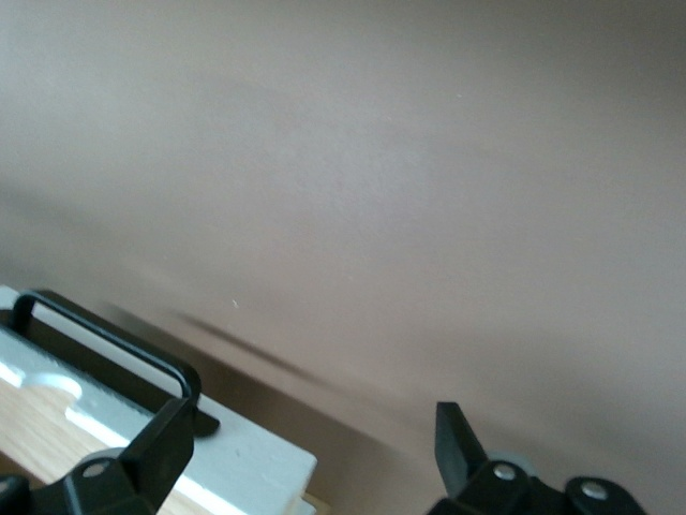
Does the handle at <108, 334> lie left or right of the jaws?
left
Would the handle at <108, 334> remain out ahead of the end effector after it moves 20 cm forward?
no
